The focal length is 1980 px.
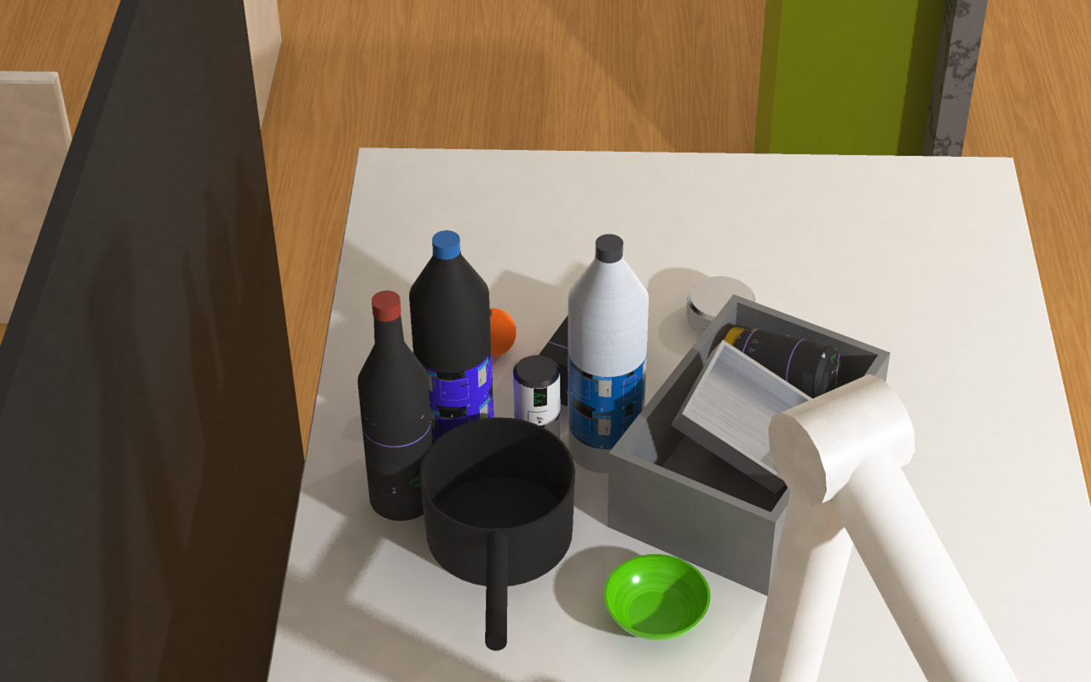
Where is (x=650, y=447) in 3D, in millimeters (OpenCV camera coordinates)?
(119, 121, 2230)

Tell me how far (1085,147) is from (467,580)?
212.6 cm

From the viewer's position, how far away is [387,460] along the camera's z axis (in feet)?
7.120

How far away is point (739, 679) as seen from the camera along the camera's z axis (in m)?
2.069

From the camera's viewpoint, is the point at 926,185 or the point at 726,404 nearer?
the point at 726,404

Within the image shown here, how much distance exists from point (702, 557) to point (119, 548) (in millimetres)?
628

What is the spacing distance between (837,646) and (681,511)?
21.9cm

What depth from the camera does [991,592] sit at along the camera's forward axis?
7.062 ft

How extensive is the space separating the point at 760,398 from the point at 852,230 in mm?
478

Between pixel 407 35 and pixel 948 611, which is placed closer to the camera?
pixel 948 611

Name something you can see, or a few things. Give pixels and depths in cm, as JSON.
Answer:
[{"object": "tray", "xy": [737, 412], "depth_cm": 218.9}]

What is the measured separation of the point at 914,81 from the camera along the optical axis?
11.068 feet

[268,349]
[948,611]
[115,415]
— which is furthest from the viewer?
[268,349]

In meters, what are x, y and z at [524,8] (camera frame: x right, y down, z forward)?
(-0.045, -0.710, 4.218)

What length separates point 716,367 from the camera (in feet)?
7.236

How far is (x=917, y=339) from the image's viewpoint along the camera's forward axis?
2448 millimetres

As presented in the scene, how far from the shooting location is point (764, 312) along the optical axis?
2309 millimetres

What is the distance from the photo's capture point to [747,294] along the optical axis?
8.070ft
